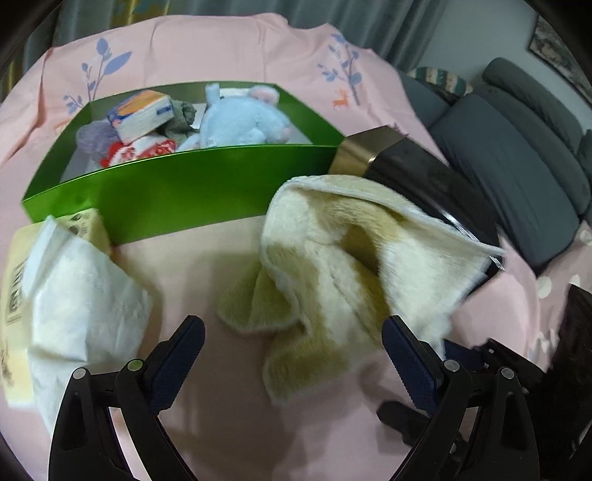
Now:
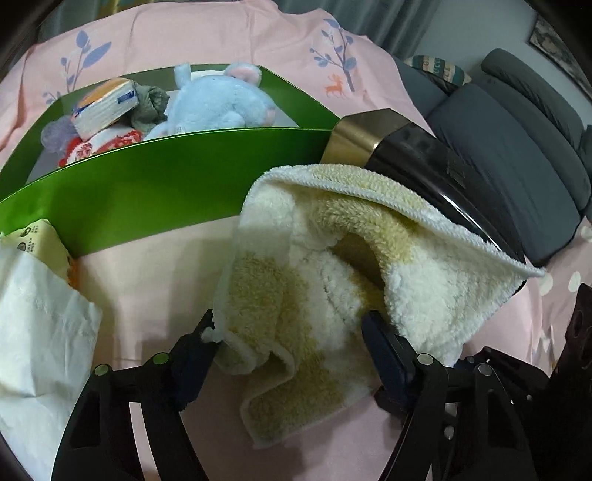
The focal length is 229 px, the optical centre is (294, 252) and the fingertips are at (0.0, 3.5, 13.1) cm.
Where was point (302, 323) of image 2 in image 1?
[313, 302]
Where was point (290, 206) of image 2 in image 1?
[306, 207]
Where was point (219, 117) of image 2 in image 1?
[245, 132]
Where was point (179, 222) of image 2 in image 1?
[211, 218]
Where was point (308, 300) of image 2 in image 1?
[318, 284]
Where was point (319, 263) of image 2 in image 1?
[327, 254]
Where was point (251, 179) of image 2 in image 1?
[274, 185]
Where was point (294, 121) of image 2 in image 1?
[307, 137]
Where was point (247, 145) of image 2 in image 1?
[269, 158]
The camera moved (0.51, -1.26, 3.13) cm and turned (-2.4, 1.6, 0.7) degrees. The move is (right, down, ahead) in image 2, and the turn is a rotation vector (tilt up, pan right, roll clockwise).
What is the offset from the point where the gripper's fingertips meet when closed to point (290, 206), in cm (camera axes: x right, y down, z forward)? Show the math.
Same point in image 1: (306, 207)
Lens distortion: small
With the camera's turn undone = (306, 207) rotated by (2.4, -1.6, -0.7) degrees = (299, 197)
Disparity in x = 299 - 290 = 9 px, too small to triangulate
Depth ~ 11.1 cm
Right of the camera = (x - centre x) * depth / focal length = (290 - 294) * 11.1 / 229 = -0.2 cm
Down from the camera = (y - centre y) * depth / focal length = (206 - 252) * 11.1 / 229 = -2.2 cm
Offset = (right, down, depth) - fingertips = (-0.2, -2.2, 11.1) - (0.0, 3.5, 13.1) = (-0.2, -5.7, -2.0) cm
Between the fingers? no
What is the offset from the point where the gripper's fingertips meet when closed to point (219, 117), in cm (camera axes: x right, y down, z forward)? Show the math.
Same point in image 1: (245, 132)
Lens distortion: too large to triangulate
Depth ~ 13.1 cm
Right of the camera ~ -5.1 cm
Down from the camera ~ -9.3 cm
Offset = (right, down, depth) - fingertips = (-5.1, -9.3, 13.1) - (0.0, 3.5, 13.1) = (-5.1, -12.8, 0.0) cm
Between the fingers? no
